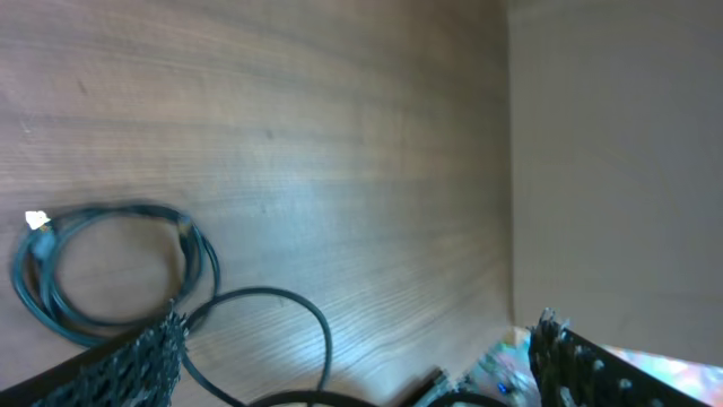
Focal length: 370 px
If a pan meant to centre the coil located at (102, 266) went the right way but far too far, which edge of the view would the coil located at (102, 266) drift toward, right or left?
Right
To put the coil located at (102, 266) dead centre, is aiming the camera a bit more to the left the correct fix?
Yes
